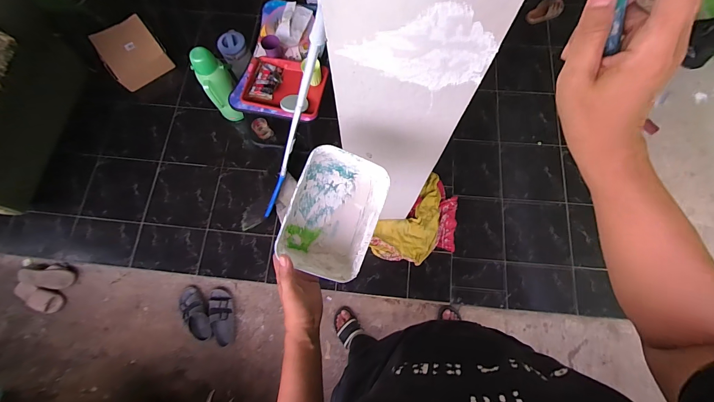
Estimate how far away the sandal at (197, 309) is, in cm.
138.2
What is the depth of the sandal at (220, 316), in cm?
138.1
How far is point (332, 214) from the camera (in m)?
0.492
